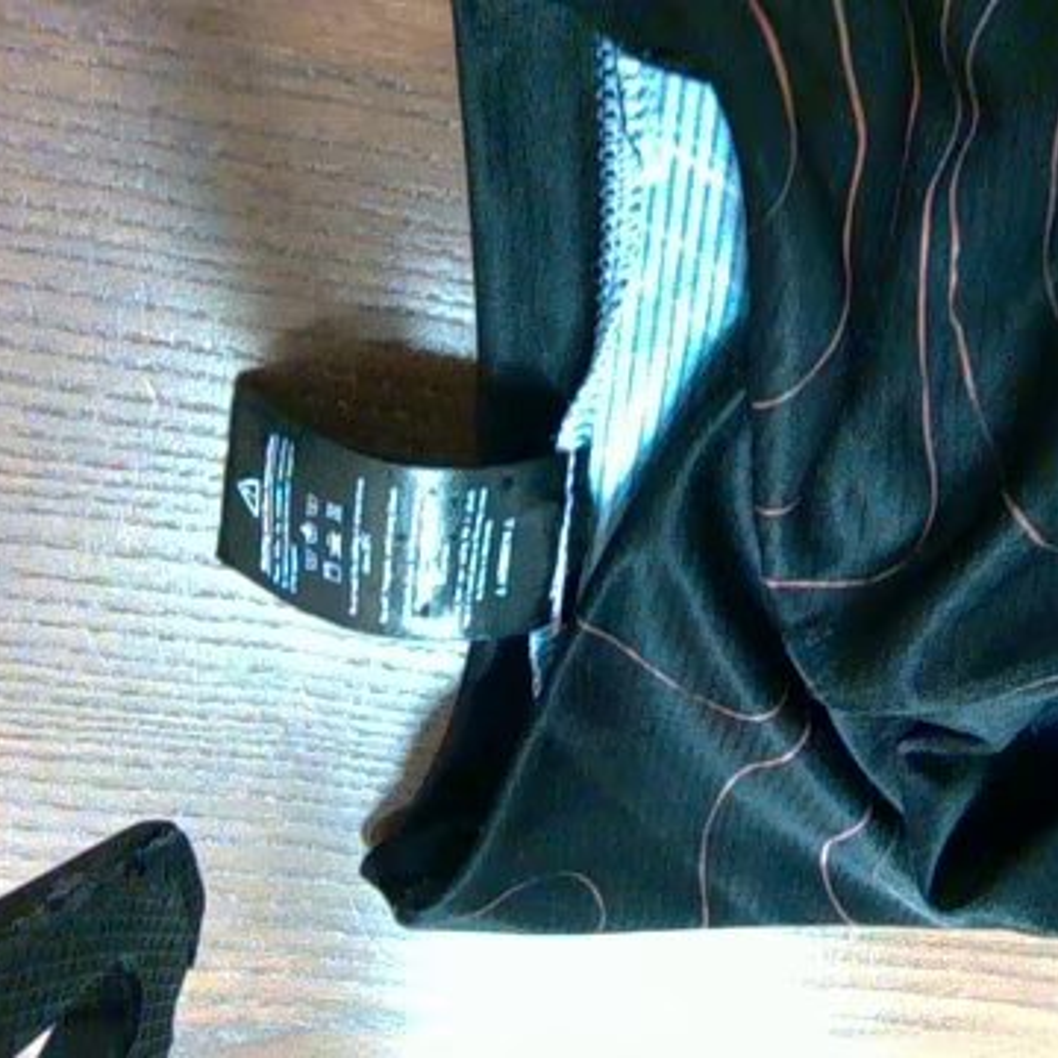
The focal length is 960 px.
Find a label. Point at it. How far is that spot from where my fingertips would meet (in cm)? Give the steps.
Where the fingertips would meet: at (639, 868), depth ≈ 9.5 cm
Label: at (409, 548), depth ≈ 12.8 cm
Forward = object depth − fingertip depth = 12.8 − 9.5 = 3.3 cm
Right of the fingertips ≈ -3.1 cm
Down from the fingertips ≈ -3.1 cm
Distance = √(forward² + right² + down²) = √(3.3² + (-3.1)² + (-3.1)²) = 5.5 cm
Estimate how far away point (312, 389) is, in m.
0.130
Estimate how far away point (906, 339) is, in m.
0.126
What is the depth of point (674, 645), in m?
0.144
